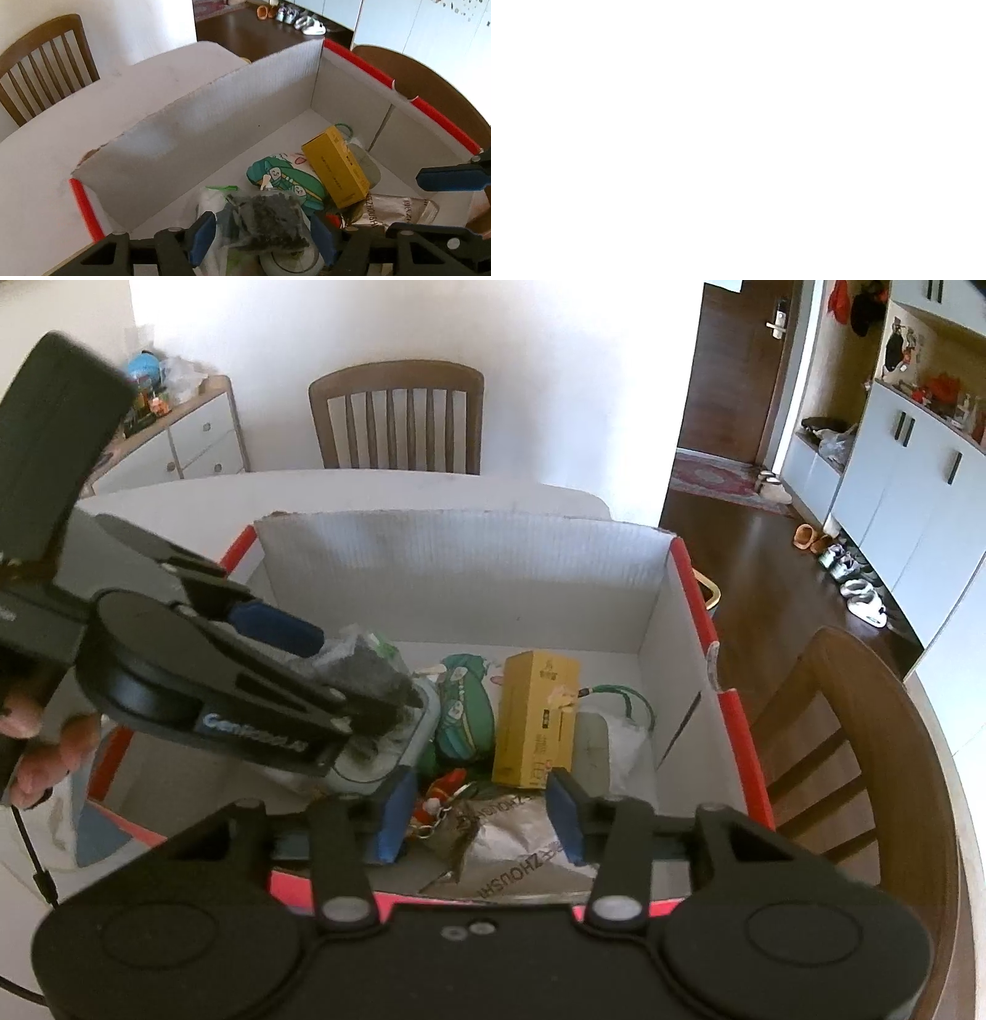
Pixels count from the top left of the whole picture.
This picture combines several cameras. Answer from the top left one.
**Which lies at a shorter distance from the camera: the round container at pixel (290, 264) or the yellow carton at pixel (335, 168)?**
That's the round container.

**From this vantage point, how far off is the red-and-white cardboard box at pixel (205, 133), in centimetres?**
22.9 centimetres.

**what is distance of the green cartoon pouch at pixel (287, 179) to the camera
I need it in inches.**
I'd estimate 9.0 inches.

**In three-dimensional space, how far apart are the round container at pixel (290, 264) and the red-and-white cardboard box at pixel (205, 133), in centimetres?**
I'd say 13.5 centimetres.

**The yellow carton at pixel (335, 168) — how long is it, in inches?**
Roughly 2.7 inches at its longest.

